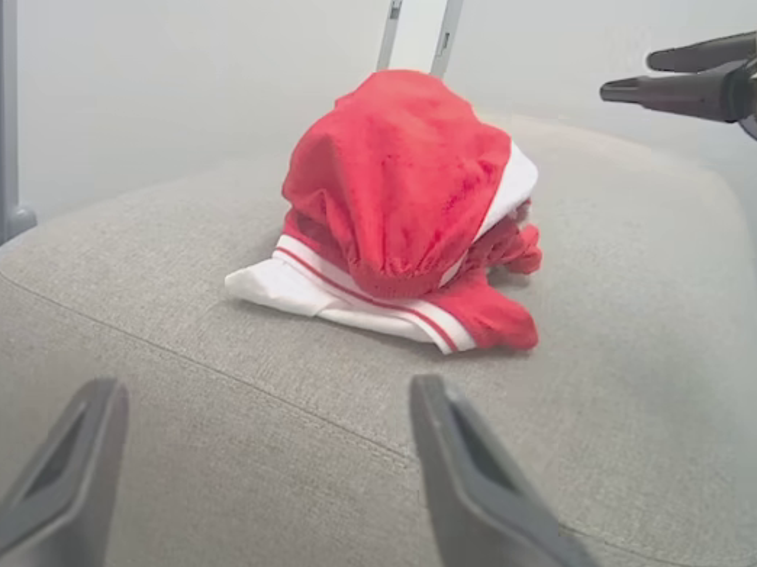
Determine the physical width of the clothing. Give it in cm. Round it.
Around 17 centimetres
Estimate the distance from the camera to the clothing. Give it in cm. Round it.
Around 40 centimetres
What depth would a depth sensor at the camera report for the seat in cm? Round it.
Around 37 centimetres
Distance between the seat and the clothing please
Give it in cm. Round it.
Around 19 centimetres
